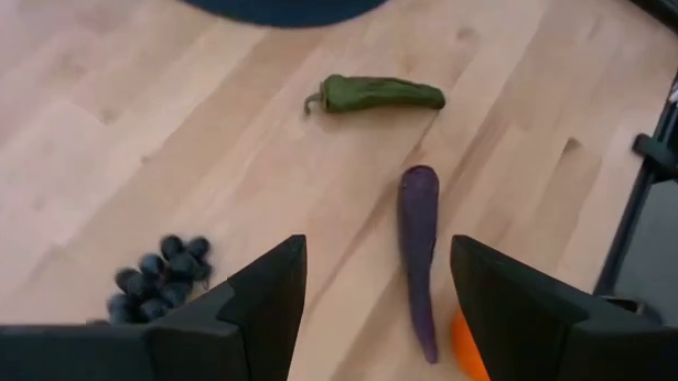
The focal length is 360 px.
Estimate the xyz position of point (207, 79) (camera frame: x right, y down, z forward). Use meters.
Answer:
(-0.123, -0.104, 0.337)

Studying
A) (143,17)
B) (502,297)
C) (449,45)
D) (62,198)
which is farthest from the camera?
(449,45)

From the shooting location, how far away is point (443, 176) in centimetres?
35.3

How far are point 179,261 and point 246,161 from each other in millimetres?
104

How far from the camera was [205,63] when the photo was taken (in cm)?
34.1

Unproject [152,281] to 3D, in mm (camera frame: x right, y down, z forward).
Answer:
(-132, 65, 254)

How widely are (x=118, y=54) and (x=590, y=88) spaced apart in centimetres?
51.1

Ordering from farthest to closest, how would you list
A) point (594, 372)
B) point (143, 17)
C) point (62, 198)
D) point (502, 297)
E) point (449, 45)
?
point (449, 45), point (143, 17), point (62, 198), point (502, 297), point (594, 372)

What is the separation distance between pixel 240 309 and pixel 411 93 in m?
0.314

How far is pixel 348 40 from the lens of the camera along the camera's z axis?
1.233 feet

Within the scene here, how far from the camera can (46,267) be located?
0.894ft

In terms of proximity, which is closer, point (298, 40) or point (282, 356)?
point (282, 356)

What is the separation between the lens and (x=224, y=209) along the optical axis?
308 mm

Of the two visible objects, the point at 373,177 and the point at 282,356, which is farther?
the point at 373,177

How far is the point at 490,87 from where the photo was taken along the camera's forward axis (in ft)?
1.287

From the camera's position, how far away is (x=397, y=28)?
39.1cm

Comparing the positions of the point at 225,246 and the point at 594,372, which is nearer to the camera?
the point at 594,372

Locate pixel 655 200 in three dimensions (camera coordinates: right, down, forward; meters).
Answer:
(0.355, 0.012, 0.391)

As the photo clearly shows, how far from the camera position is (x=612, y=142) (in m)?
0.403

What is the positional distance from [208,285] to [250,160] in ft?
0.370

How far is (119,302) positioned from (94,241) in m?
0.071

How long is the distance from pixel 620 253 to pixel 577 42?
260 mm

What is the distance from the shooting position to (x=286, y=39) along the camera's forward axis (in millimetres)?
363
